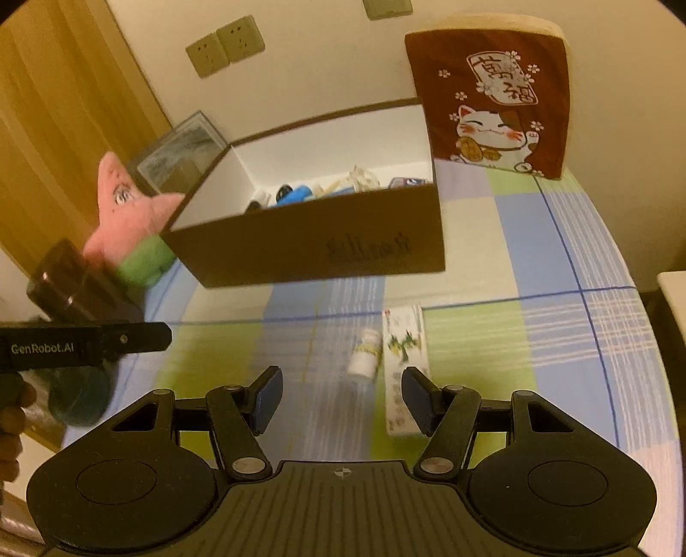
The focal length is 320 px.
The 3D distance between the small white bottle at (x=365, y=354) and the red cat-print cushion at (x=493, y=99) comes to 37.8 centimeters.
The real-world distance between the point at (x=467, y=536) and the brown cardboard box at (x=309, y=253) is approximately 33.2 centimeters.
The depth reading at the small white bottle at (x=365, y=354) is 28.9 centimeters.
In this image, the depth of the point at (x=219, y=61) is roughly 50.6 centimeters.
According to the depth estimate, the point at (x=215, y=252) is 37.4 centimeters from the camera.
